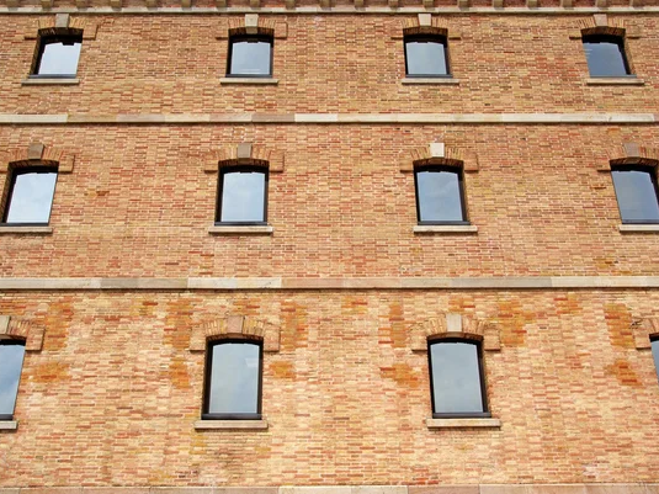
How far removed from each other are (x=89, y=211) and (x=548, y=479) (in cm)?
939

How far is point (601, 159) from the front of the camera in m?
13.7

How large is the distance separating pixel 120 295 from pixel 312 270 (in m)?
3.48

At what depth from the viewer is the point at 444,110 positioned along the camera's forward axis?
46.8 ft

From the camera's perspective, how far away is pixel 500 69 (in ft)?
48.5

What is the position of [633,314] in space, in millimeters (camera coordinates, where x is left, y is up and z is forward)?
(-5397, -1202, 12182)

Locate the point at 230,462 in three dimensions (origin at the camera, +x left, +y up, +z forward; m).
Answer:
(1.58, -3.45, 10.91)

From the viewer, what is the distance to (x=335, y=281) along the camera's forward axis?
12.4 metres

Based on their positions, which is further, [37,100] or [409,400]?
[37,100]

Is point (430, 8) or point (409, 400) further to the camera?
point (430, 8)

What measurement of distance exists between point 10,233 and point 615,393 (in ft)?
36.5

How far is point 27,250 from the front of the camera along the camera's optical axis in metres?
12.5

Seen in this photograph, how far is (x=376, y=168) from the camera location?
13.6 meters

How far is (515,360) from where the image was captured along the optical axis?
38.6 ft

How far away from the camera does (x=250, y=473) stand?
10.9 m

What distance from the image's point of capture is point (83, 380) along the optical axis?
1148cm

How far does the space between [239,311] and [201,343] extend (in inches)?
34.6

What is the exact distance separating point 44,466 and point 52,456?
0.58 ft

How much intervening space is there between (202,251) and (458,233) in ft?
15.8

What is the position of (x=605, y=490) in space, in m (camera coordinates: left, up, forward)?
(-4.32, -3.82, 10.75)

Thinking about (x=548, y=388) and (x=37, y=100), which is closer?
(x=548, y=388)
